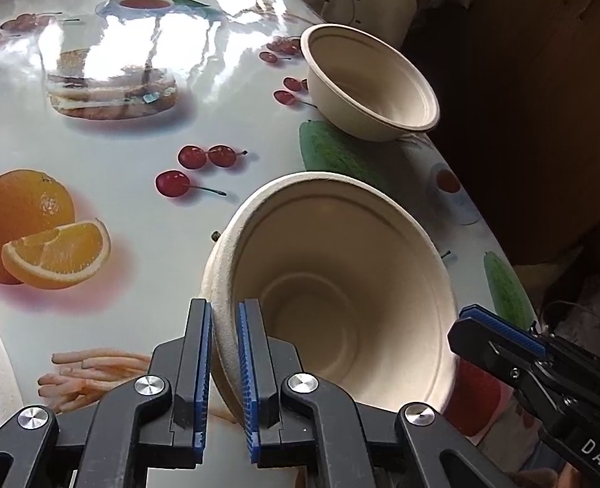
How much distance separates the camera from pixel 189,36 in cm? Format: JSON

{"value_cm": 28.6}

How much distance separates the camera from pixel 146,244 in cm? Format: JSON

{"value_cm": 18.1}

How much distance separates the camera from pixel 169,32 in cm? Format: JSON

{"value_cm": 27.6}

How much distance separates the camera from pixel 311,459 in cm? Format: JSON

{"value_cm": 7.5}

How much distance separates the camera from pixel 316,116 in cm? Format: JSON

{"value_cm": 30.5}

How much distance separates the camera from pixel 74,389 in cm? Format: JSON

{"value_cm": 13.3}

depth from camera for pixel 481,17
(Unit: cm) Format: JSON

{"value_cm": 78.3}

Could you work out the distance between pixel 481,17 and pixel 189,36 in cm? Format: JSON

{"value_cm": 87.1}

